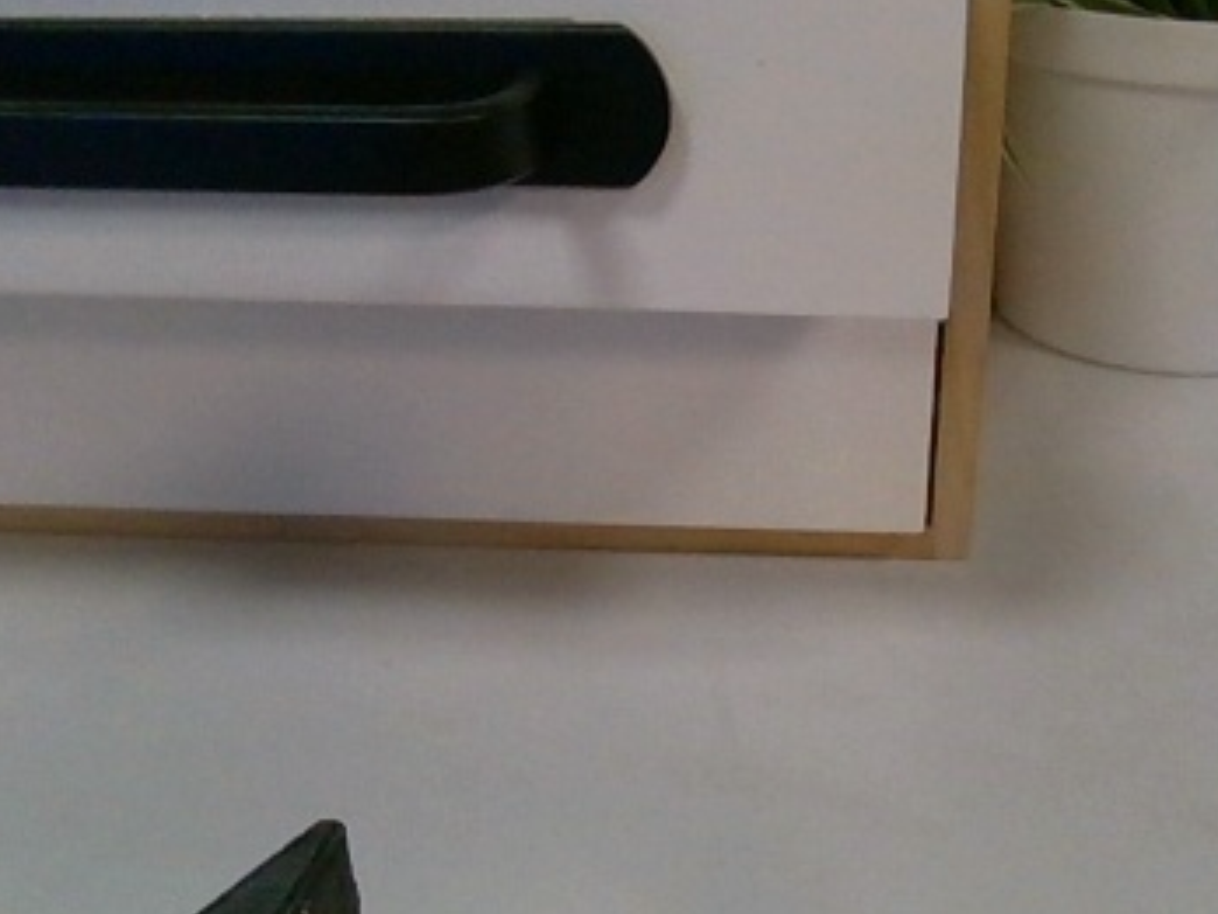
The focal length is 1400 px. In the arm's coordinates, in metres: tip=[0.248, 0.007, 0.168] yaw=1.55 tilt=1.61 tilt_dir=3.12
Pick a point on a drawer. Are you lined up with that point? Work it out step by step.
Drawer: at (365, 89)
Going straight down, the gripper lands: below the picture
Offset right in the picture ≈ -0.083 m
Offset up in the picture ≈ 0.178 m
Picture right, in the arm's axes = (cos(yaw), sin(yaw)) = (cos(1.55), sin(1.55)) = (0.021, 1.000)
Picture up, in the arm's axes = (-sin(yaw), cos(yaw)) = (-1.000, 0.021)
Move = offset right · picture right + offset up · picture up = -0.083 · (0.021, 1.000) + 0.178 · (-1.000, 0.021) = (-0.180, -0.079) m
Target = tip + move = (0.248, 0.007) + (-0.180, -0.079) = (0.068, -0.072) m
Distance to move = √((-0.180)² + (-0.079)²) = 0.197 m
Lined up (within 0.02 m)? 0.197 ≥ 0.02, so no
